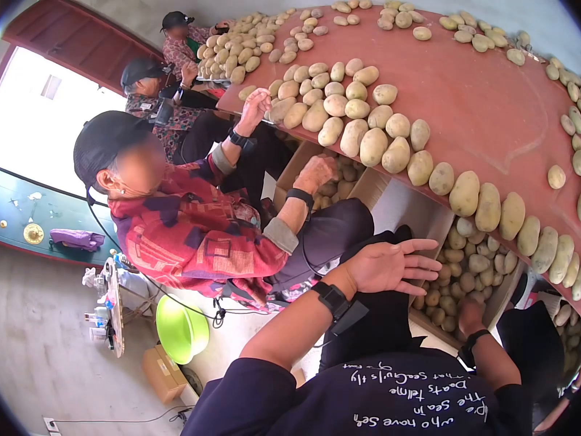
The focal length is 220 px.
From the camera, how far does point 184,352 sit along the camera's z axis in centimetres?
110.9

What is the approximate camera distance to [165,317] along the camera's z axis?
48.02 inches

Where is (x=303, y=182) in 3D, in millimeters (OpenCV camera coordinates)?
(32, -86, 532)

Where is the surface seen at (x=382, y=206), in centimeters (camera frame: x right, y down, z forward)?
(37.0, -4.3, 84.6)

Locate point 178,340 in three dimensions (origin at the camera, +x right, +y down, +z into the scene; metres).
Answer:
(-0.722, 0.797, 1.151)

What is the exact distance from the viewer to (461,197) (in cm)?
33.9

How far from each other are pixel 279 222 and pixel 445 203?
1.217 feet

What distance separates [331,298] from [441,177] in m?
0.317

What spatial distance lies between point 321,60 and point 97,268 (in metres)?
2.095

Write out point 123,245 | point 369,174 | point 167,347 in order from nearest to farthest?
1. point 123,245
2. point 369,174
3. point 167,347

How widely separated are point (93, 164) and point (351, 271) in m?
0.535

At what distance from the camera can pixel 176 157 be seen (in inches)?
37.42

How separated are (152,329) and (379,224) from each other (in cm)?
180.8

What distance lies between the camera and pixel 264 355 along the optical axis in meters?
0.300

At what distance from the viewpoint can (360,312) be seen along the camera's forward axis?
0.328 meters

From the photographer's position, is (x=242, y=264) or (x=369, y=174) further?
(x=369, y=174)

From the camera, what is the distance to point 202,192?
59.4 centimetres

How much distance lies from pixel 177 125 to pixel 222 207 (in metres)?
0.626

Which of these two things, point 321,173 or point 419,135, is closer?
point 419,135

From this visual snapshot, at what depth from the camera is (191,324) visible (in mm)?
1025

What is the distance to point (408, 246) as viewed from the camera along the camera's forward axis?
1.107ft

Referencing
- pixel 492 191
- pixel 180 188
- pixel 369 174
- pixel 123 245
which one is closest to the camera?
pixel 492 191
